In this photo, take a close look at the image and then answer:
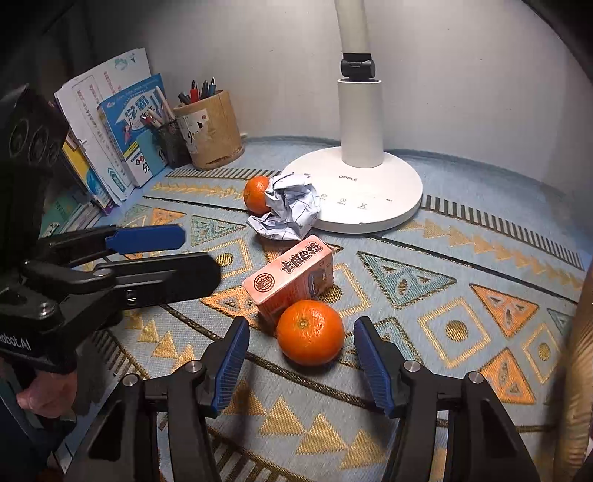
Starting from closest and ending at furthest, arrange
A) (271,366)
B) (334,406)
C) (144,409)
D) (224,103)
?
1. (144,409)
2. (334,406)
3. (271,366)
4. (224,103)

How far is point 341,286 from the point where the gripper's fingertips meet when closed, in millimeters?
52

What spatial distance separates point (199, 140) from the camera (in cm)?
29.1

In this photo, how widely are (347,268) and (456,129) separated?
239 mm

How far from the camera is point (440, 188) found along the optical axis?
0.737 feet

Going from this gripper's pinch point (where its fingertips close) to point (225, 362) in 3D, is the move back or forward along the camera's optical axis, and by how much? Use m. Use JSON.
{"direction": "back", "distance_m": 0.046}

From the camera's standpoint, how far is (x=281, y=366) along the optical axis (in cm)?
13.7

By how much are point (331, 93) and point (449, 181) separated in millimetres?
195

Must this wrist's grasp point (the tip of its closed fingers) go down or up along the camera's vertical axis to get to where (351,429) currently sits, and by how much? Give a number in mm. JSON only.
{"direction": "down", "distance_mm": 60}

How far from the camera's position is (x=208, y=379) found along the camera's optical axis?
0.239 ft

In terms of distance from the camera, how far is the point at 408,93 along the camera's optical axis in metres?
0.200

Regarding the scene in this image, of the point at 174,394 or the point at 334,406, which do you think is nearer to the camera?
the point at 174,394

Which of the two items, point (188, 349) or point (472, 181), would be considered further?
point (472, 181)

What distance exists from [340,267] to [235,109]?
0.339m

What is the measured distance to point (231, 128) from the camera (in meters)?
0.305

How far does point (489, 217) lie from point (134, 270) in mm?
301

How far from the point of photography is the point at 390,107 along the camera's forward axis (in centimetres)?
22.8

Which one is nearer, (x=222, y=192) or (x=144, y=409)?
(x=144, y=409)

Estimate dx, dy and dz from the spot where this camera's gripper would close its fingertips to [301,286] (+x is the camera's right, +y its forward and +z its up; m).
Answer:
(0.000, 0.009, 0.022)

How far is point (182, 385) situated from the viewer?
66mm

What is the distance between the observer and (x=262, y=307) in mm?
126

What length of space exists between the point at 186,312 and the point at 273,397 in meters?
0.101

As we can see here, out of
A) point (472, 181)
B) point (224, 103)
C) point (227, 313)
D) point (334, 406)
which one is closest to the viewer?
point (334, 406)

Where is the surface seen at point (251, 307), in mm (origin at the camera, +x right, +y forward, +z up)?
(-36, 168, -33)

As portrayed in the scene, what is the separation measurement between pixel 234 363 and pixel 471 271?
0.621 feet

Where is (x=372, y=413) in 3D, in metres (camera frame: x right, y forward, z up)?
(0.043, 0.109, -0.089)

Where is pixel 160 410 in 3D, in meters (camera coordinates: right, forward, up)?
(-0.054, 0.062, -0.057)
